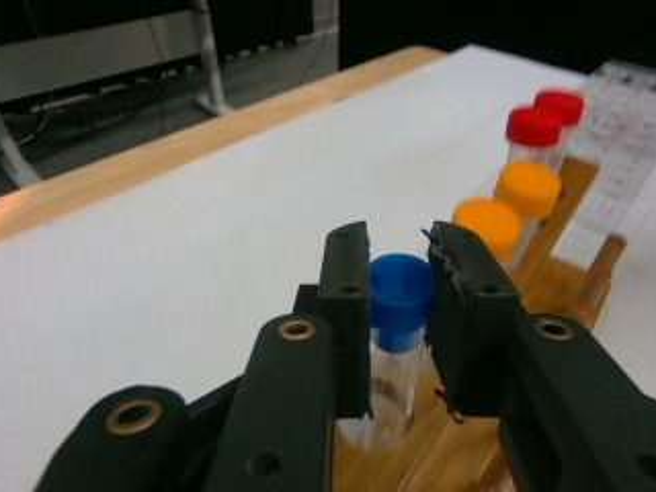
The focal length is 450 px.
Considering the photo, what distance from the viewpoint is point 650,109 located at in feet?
1.072

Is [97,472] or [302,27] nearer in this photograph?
[97,472]

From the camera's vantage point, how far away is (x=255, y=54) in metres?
2.469

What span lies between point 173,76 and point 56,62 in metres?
0.796

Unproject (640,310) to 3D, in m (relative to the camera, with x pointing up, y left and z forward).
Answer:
(-0.040, -0.196, 0.265)

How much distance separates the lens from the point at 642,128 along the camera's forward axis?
0.300m

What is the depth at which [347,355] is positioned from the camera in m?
0.078

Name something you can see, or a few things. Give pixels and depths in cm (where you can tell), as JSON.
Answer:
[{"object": "blue-capped tube", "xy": [398, 294], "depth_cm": 9.6}, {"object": "wooden tube rack", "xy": [562, 210]}, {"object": "clear plastic grid tray", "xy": [630, 132]}]

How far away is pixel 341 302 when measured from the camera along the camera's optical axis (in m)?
0.076

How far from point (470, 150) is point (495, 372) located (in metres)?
0.375

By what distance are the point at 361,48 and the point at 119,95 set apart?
1.168 m

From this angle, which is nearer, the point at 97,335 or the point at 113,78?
the point at 97,335

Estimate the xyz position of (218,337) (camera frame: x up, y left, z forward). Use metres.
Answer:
(-0.052, 0.062, 0.257)

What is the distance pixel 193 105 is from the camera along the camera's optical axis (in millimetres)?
1979

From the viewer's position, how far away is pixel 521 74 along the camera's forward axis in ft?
1.857

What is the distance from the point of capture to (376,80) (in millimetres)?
603

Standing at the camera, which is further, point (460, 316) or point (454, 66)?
point (454, 66)
